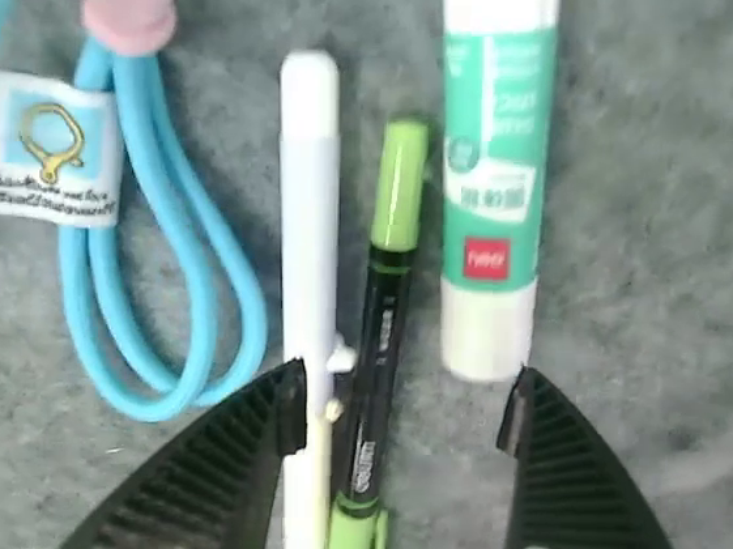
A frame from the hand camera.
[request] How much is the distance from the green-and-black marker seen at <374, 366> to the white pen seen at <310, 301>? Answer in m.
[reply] 0.022 m.
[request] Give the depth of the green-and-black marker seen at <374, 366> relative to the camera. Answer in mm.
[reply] 136 mm.
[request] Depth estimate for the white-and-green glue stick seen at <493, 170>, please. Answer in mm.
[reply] 111 mm.
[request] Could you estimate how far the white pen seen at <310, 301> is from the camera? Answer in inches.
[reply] 5.1 in.
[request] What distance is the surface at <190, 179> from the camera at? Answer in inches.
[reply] 4.9 in.
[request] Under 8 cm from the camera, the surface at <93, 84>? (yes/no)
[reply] No.
